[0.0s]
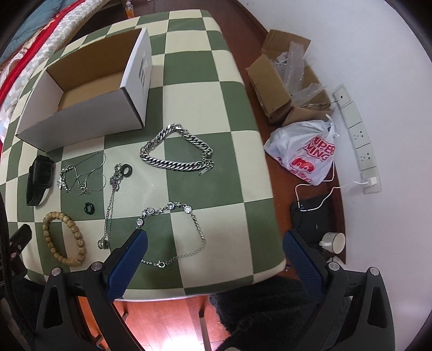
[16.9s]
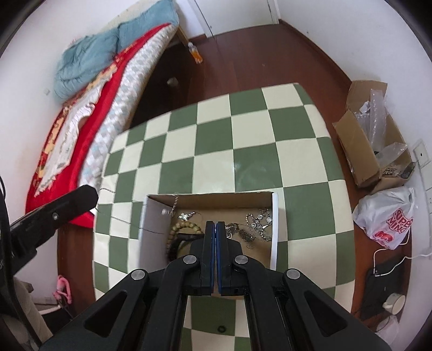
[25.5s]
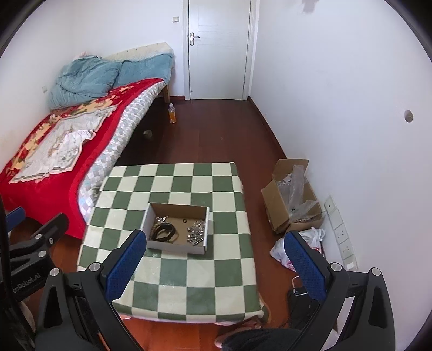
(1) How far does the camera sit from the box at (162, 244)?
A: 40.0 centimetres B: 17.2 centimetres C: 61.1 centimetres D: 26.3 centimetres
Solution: A
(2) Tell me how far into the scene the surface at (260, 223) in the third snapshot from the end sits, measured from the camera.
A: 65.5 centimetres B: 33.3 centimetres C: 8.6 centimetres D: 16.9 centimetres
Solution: D
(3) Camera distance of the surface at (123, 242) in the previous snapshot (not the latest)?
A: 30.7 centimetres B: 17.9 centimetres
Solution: A
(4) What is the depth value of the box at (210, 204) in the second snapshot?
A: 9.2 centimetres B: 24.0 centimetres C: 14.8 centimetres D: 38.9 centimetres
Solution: B
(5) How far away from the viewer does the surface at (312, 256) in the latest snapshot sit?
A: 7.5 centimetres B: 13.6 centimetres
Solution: A
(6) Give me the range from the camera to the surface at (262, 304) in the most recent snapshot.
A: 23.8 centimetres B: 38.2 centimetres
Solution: B
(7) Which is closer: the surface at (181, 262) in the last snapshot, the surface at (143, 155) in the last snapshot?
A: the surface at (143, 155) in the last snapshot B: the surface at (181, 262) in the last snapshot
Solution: B
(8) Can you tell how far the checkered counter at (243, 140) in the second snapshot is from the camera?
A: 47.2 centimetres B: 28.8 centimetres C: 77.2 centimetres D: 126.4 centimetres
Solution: B
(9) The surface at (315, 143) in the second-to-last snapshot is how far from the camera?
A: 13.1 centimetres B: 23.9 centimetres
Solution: B
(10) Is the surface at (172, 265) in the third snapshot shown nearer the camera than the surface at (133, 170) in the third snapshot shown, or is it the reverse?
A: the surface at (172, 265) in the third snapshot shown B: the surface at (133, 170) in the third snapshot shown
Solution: A
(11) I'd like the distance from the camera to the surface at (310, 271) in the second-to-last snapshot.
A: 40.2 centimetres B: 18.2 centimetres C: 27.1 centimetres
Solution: B
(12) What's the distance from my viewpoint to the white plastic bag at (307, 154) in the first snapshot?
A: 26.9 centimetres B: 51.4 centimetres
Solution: B
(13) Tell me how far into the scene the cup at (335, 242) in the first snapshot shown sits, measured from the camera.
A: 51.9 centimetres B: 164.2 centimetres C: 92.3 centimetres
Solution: A
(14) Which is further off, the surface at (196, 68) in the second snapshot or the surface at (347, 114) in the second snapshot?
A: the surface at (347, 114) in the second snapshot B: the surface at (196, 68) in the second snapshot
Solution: B
